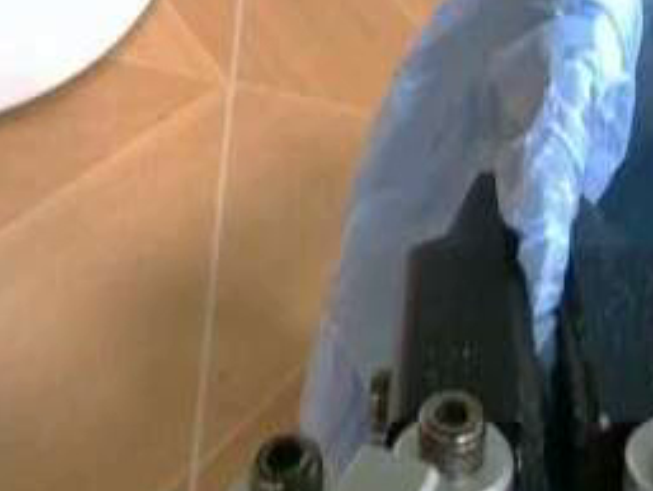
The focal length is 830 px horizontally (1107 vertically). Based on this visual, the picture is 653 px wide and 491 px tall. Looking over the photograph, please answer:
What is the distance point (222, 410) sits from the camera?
17.43 inches

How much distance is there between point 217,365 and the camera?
1.489ft

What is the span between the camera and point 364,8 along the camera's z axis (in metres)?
0.596

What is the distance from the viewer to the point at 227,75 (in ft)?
1.775

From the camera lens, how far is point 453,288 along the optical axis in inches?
4.19

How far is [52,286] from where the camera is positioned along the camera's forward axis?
0.455 m

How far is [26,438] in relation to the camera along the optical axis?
419mm

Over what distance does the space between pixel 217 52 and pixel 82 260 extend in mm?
143

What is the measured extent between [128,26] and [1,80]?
0.086 m

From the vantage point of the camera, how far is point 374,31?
1.926 ft

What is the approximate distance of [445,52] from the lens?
0.418ft

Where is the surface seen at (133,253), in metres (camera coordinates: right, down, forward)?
(-0.103, 0.003, 0.473)

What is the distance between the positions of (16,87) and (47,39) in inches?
1.06

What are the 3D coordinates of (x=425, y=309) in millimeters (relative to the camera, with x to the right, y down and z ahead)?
(13, 6, 106)

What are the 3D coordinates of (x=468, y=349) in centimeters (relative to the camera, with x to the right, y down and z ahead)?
(1.8, 1.0, 10.0)
